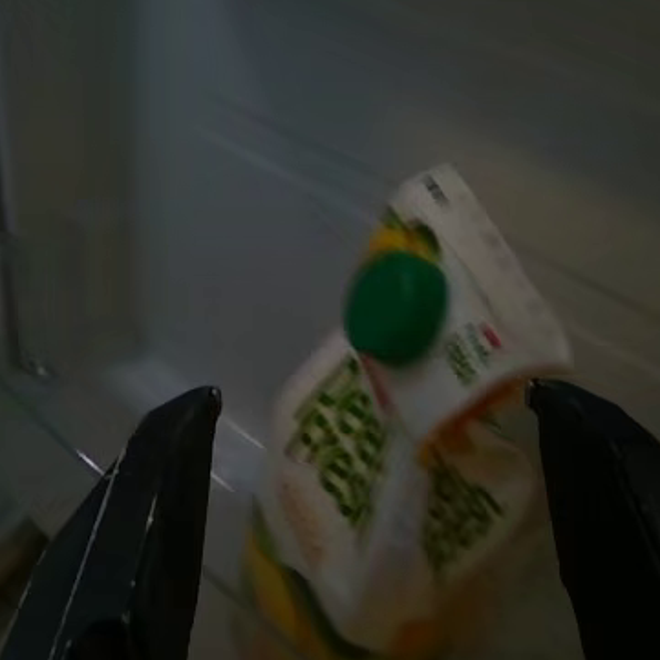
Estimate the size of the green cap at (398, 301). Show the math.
True size ≈ 2.5 cm
Opposite edges: (371, 355), (420, 258)
Size in pixels = sqrt((420 - 371)^2 + (355 - 258)^2) = 109 px
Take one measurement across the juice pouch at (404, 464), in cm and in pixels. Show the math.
True size ≈ 7.3 cm
Opposite edges: (279, 397), (516, 524)
Size in pixels = sqrt((516 - 279)^2 + (524 - 397)^2) = 269 px
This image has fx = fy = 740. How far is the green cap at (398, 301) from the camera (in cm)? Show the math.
Depth = focal length * true size / size in pixels = 740 * 2.5 / 109 = 17.0 cm
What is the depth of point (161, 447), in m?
0.088
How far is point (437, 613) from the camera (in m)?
0.185
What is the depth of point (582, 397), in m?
0.099
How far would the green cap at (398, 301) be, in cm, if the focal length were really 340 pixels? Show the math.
Depth = focal length * true size / size in pixels = 340 * 2.5 / 109 = 7.8 cm
